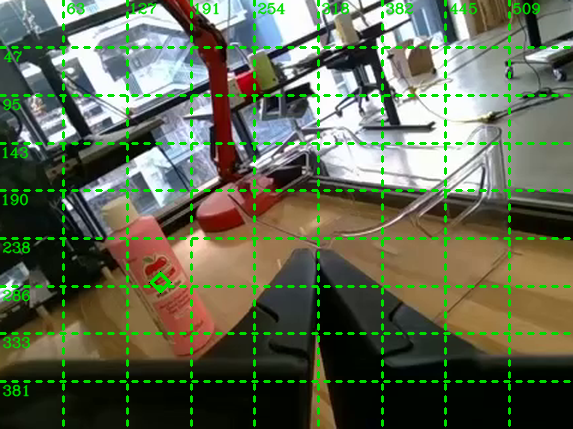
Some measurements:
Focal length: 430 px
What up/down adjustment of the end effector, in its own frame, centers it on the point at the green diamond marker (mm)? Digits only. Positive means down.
161

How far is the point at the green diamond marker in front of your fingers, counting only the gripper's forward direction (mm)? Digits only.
244

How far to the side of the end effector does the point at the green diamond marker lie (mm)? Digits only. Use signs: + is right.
-119

